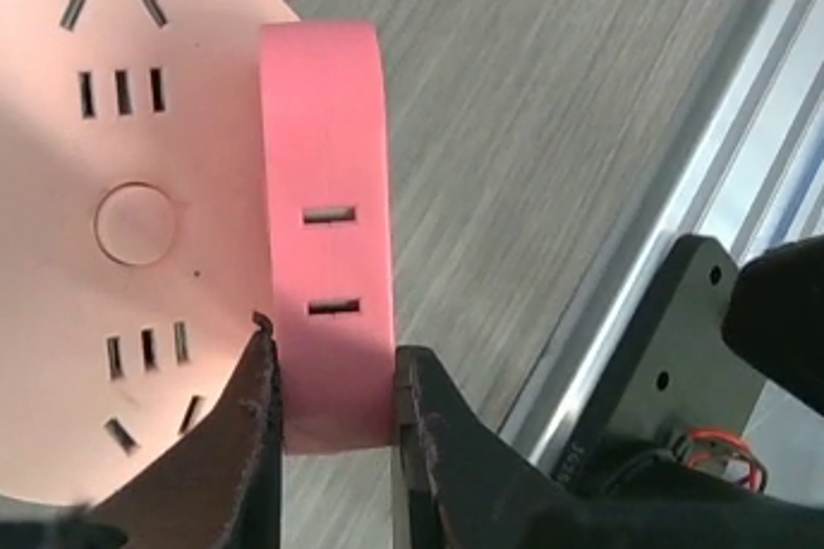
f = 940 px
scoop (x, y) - no scoop visible
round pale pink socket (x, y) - (8, 260)
